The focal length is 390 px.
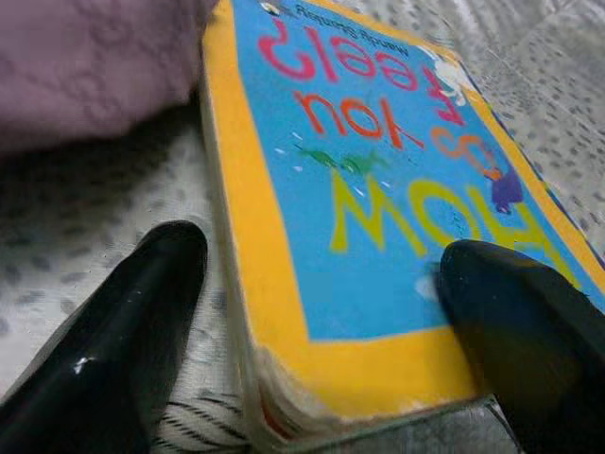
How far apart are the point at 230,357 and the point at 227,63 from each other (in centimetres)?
8.5

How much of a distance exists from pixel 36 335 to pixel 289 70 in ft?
0.340

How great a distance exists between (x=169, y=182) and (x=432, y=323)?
0.264 ft

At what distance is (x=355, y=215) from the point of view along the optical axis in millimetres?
104

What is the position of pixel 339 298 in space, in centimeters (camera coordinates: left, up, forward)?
(-0.8, -1.6, 8.6)

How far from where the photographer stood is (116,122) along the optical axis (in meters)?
0.075

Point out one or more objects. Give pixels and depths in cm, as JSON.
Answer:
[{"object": "book", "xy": [378, 218], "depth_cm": 10.7}]

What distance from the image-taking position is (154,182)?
0.355ft

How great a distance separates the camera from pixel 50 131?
0.208ft

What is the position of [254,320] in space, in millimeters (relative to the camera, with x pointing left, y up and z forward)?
(9, -18, 73)

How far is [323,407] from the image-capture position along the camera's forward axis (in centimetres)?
6.9

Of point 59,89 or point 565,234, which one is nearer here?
point 59,89

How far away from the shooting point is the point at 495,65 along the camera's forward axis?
0.235 meters

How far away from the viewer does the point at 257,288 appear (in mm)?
77

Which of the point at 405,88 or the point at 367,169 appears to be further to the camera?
the point at 405,88

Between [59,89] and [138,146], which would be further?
[138,146]

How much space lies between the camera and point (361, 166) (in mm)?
117

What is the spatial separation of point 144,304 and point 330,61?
11.8 centimetres
